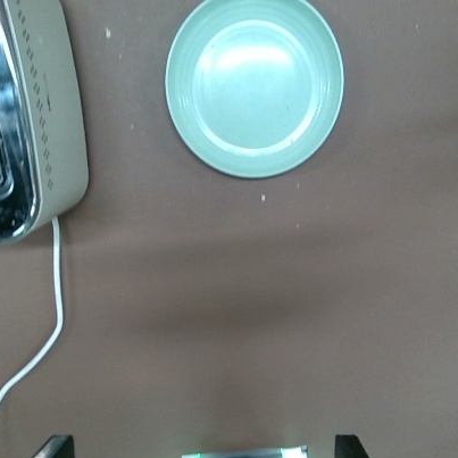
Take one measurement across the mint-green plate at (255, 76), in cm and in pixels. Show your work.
Physical size ≈ 19.8 cm
Edge pixels: (166, 89), (342, 89)
Size in pixels = 342 − 166 = 176 px
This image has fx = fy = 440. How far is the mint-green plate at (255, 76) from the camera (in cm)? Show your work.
Distance = focal length × physical size / size in pixels = 440 × 19.8 / 176 = 49.5 cm
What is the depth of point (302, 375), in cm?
64.1
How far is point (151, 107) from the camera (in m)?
0.511
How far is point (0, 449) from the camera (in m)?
0.655
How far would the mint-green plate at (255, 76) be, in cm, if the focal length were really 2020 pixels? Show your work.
Distance = focal length × physical size / size in pixels = 2020 × 19.8 / 176 = 227.2 cm
